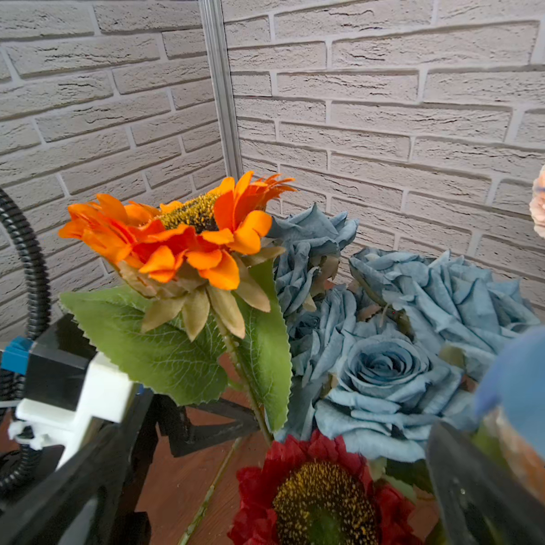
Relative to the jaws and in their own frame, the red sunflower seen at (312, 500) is 0.020 metres to the right, 0.079 metres down and 0.025 metres forward.
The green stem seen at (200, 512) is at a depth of 0.418 metres.
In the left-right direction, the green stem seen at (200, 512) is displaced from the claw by 0.098 metres to the left.
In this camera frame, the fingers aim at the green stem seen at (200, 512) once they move down.
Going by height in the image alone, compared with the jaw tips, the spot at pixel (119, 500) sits lower.
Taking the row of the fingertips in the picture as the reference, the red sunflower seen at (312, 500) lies below it.
